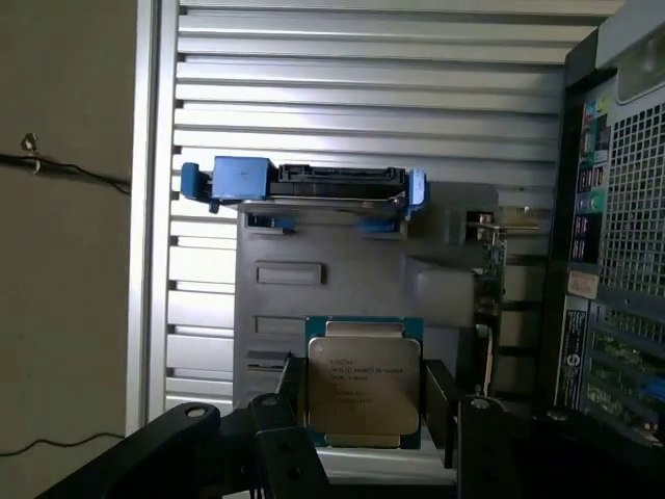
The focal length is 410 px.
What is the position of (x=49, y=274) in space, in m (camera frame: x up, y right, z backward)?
(-0.062, -0.844, -1.209)

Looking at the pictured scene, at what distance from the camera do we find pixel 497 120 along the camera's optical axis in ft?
1.102

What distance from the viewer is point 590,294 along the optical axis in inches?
11.26

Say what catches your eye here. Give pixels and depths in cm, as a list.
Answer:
- blue-bracketed hard drive (300, 183): 19.3 cm
- cpu (364, 383): 13.7 cm
- grey parts tray (280, 243): 34.1 cm

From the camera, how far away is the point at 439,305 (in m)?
0.202

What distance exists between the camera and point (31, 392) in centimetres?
122.7

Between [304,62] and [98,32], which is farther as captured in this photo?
[98,32]

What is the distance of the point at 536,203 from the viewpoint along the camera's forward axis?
0.337m

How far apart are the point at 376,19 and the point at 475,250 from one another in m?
0.208

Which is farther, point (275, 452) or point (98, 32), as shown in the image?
point (98, 32)

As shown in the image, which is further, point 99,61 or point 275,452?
point 99,61

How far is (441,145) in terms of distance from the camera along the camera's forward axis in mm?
340

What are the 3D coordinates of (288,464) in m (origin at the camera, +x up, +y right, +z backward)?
(-0.039, -0.008, -0.075)

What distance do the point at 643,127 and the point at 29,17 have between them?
1.578 meters

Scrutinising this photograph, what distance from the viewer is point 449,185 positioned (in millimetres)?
339

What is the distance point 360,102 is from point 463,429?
0.989ft

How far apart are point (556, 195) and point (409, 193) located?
7.58 inches

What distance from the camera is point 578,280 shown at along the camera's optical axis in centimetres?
30.4
